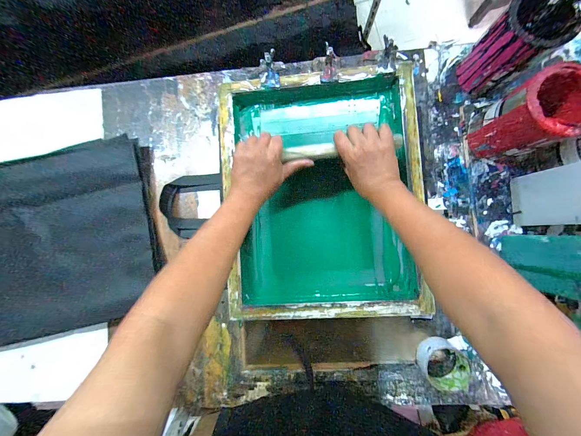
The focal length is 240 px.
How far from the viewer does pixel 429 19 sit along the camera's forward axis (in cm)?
140.4

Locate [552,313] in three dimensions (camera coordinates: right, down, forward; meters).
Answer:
(0.244, 0.089, 0.227)

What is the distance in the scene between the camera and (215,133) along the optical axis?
0.565 meters

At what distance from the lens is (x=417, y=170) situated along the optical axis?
481 millimetres

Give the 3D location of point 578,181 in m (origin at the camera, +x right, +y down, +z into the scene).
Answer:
(0.432, -0.055, 0.366)

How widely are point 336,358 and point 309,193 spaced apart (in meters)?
0.359

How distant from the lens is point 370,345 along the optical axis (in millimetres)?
522

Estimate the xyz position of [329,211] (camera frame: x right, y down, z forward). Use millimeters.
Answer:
(86, -15, 536)

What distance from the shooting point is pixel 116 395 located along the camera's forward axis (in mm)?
211

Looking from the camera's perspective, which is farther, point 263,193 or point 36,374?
point 36,374

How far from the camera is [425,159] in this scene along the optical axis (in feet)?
1.718

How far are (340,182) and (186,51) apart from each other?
18.03 inches

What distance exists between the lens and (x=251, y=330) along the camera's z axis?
53.7 cm

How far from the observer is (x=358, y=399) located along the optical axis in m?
0.498

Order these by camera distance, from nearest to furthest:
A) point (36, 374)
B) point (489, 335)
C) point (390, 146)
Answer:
point (489, 335) → point (390, 146) → point (36, 374)

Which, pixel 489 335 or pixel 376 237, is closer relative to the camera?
pixel 489 335

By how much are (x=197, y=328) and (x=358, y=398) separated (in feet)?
1.311

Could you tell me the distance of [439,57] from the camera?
0.530 m

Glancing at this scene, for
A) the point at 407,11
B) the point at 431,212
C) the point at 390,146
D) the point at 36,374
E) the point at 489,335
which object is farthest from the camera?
the point at 407,11

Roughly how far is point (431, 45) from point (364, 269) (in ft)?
1.677

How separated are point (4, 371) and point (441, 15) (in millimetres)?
2435

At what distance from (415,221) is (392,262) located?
195 mm

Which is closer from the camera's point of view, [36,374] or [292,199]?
[292,199]
